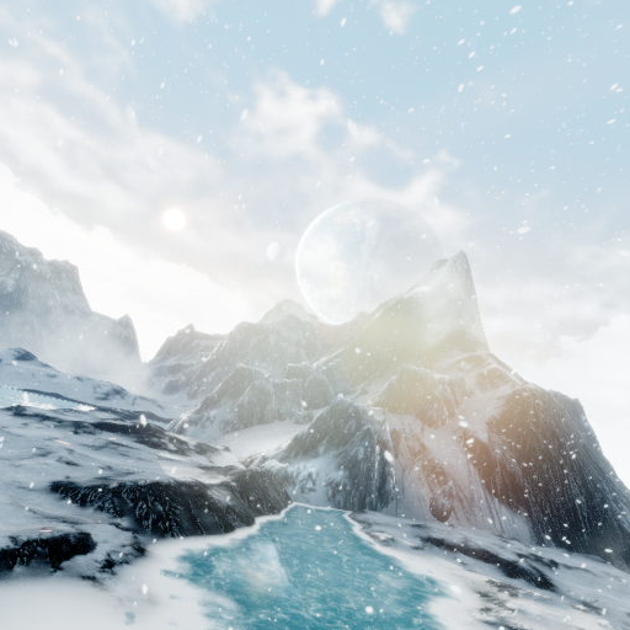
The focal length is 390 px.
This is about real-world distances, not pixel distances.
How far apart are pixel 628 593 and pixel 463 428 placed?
12882 millimetres

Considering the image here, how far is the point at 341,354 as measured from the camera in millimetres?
50082

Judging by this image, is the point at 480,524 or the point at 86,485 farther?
the point at 480,524

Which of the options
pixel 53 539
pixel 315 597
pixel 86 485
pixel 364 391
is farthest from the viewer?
pixel 364 391

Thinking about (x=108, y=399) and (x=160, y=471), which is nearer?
(x=160, y=471)

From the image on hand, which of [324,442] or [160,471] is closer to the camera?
[160,471]

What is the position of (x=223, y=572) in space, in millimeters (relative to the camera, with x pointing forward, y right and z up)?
(9787, -2267, -6337)

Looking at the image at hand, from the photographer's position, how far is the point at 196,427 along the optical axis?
31.9m

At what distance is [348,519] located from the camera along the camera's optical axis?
741 inches

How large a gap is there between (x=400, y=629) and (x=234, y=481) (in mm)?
8598

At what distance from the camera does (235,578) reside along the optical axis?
381 inches

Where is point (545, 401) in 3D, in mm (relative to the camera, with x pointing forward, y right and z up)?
(31156, 17566, -6650)

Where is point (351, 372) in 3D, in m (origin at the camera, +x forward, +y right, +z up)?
(47.37, 4.24, -6.86)

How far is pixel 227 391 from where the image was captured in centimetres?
3714

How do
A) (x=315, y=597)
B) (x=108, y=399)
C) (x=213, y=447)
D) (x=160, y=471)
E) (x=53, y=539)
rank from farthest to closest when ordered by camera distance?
(x=108, y=399)
(x=213, y=447)
(x=160, y=471)
(x=315, y=597)
(x=53, y=539)

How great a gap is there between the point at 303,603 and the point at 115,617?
180 inches

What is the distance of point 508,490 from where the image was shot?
25.3m

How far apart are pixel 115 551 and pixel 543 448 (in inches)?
1096

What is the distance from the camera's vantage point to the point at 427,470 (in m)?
25.6

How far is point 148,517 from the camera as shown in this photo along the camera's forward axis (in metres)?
10.5

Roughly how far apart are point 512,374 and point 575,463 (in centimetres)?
1283

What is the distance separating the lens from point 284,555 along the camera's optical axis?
12395 mm

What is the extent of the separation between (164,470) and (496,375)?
30988mm
